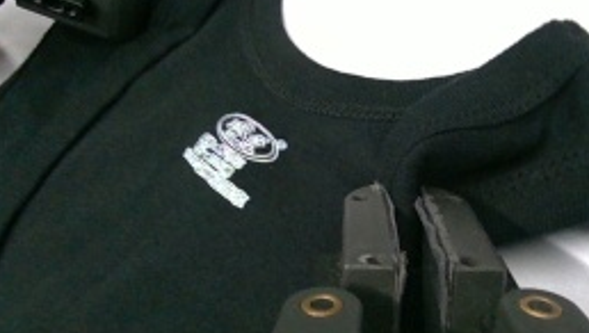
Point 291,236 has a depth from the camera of 0.108 m.
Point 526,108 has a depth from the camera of 0.088 m.
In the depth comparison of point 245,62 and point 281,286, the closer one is point 281,286.
